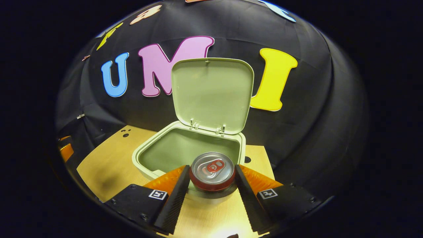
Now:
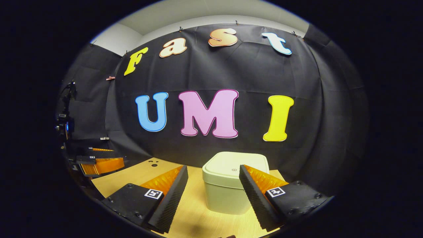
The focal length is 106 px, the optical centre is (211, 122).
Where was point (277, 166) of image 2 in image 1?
[263, 142]
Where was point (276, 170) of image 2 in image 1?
[262, 146]
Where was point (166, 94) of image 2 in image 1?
[126, 54]
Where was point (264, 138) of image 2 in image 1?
[250, 104]
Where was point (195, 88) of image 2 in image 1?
[157, 41]
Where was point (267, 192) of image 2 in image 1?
on the gripper
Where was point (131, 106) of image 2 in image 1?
[99, 76]
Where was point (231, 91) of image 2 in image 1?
[204, 37]
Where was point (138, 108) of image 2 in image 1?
[103, 75]
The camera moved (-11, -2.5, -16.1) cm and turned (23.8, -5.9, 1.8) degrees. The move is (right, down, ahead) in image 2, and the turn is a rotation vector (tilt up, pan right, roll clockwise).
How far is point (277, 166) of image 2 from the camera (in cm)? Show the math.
Match in image 1: (263, 142)
Lens distortion: too large to triangulate
Depth ≈ 59.4 cm
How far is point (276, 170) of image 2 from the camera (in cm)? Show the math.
Match in image 1: (262, 146)
Lens distortion: too large to triangulate
Depth ≈ 62.4 cm
